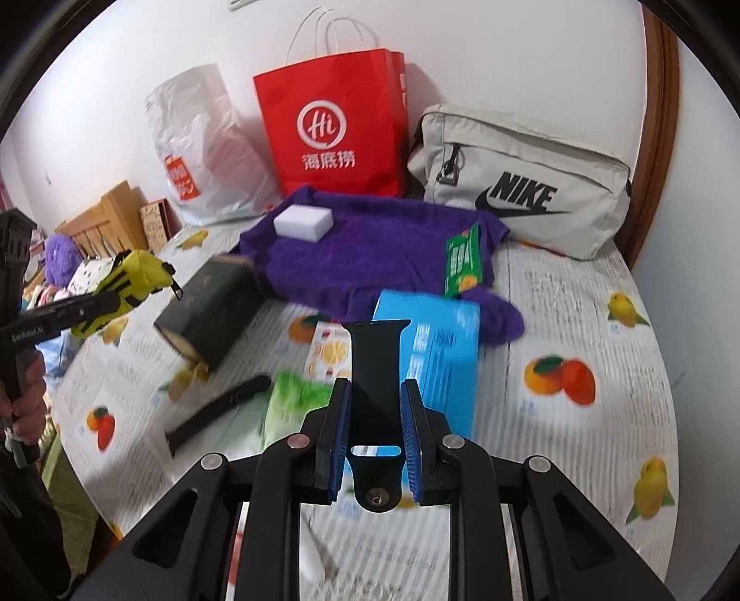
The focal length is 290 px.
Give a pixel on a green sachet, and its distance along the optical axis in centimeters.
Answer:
(463, 264), 31.1 centimeters

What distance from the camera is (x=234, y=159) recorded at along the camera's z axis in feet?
1.358

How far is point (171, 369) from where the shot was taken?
0.277 metres

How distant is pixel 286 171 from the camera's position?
18.09 inches

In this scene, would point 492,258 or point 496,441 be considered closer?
point 496,441

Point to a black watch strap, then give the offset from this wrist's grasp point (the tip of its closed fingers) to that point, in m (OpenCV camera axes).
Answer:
(377, 365), offset (0.000, -0.014, -0.005)

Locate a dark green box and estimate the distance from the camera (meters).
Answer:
(208, 315), 0.251 meters

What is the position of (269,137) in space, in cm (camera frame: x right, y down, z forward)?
(-19.0, -31.5, 41.1)

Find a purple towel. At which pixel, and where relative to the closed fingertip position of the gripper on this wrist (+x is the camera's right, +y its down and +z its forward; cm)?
[370,259], offset (-0.8, -10.7, 23.5)

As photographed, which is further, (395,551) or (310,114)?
(310,114)

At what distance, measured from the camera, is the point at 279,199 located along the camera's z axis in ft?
1.696

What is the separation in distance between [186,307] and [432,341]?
24.8 cm

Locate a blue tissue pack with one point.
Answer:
(444,361)

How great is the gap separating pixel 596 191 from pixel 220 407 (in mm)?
530

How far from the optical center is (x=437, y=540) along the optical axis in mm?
154

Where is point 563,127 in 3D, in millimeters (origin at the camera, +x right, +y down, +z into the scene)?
(345, -345, 356)

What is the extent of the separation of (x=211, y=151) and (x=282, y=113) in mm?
138

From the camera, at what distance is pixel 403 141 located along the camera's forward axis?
1.365ft

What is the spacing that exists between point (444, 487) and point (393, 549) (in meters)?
0.151

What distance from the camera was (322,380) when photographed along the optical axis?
0.839ft

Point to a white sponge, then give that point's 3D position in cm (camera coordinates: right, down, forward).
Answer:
(303, 222), at (-10.6, -13.5, 39.4)

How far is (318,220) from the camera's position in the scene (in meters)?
0.395

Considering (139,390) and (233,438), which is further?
(139,390)
